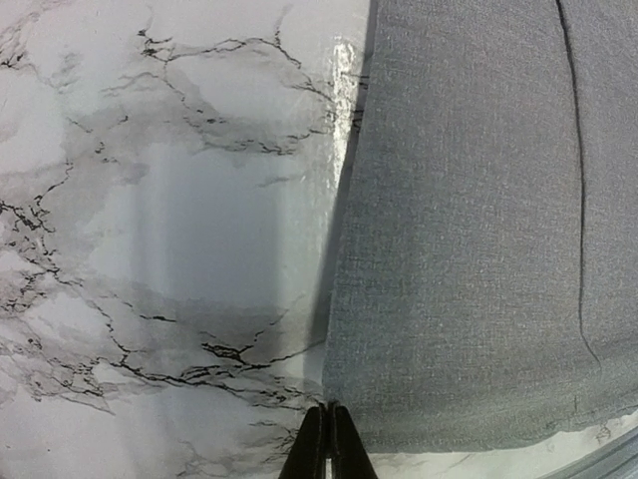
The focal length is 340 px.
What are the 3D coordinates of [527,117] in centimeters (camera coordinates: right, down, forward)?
(8.4, -5.3, 11.5)

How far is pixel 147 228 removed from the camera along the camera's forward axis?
0.104 metres

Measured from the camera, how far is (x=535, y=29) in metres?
0.112

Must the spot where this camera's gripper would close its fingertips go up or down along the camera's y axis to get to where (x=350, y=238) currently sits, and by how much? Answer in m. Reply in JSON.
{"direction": "up", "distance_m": 0.056}

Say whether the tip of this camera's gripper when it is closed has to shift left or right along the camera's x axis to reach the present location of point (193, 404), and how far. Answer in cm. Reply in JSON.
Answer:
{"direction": "left", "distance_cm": 5.1}

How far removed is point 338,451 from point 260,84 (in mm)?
111

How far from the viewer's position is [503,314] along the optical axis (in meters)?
0.121

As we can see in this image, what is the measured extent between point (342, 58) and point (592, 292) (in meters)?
0.153

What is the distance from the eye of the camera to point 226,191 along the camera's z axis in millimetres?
106

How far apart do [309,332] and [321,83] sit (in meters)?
0.086

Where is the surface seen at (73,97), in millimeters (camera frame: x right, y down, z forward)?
(-97, -57, 95)

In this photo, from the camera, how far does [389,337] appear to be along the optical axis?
0.117 metres

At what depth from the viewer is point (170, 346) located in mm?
109

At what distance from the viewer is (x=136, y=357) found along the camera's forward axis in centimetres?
10.8

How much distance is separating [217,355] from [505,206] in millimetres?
121

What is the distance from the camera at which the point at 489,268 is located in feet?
0.388

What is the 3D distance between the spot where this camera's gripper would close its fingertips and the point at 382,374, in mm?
33

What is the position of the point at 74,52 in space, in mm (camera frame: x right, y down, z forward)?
(-100, -77, 93)

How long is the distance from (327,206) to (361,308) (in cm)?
3.7

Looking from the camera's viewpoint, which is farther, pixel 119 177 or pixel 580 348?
pixel 580 348

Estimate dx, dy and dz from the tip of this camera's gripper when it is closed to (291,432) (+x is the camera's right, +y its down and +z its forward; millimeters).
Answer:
(-14, 20, 25)

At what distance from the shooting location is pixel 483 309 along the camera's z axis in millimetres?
120
